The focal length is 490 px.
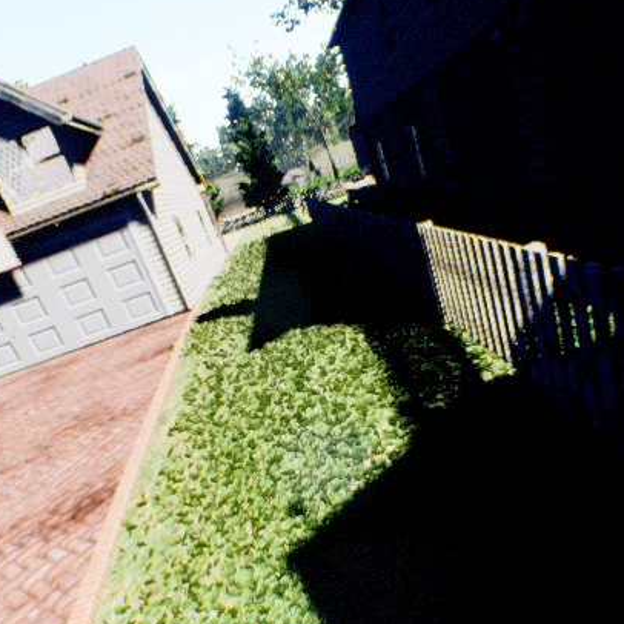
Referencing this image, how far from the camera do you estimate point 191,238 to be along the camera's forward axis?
17.4 m

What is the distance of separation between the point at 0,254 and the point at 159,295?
4099mm

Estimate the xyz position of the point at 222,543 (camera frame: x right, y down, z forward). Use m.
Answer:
(-0.78, 2.00, 3.99)

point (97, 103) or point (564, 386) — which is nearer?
point (564, 386)

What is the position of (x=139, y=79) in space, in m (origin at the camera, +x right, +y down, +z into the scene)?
(-5.37, -7.05, 16.02)

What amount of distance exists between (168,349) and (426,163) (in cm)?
965

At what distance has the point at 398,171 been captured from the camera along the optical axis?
19.0m

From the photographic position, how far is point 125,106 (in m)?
15.3

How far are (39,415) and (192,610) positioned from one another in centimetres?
719

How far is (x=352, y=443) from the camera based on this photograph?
4681mm

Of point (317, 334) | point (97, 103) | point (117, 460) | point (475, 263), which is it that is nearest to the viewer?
point (475, 263)

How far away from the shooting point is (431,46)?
41.0ft

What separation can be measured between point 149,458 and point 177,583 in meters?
2.36

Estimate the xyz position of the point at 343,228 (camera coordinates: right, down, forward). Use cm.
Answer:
(87, -229, 1444)

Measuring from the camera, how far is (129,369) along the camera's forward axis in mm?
10234

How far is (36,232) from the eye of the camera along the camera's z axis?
512 inches

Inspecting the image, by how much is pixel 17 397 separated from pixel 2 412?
3.02 feet

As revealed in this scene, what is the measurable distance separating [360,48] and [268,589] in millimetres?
19326

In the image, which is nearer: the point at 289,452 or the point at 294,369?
the point at 289,452

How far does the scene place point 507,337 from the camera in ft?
14.9

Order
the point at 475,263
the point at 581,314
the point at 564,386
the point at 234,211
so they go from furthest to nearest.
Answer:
the point at 234,211 > the point at 475,263 > the point at 564,386 > the point at 581,314

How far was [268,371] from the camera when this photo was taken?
711 centimetres
